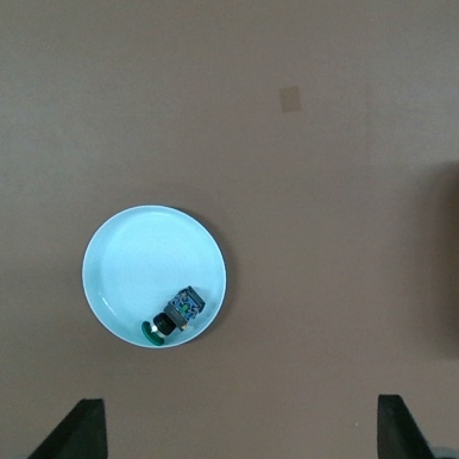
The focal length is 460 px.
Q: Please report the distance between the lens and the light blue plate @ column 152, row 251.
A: The camera is 59.6 cm from the light blue plate @ column 152, row 251.
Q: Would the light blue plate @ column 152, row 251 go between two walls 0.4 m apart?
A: yes
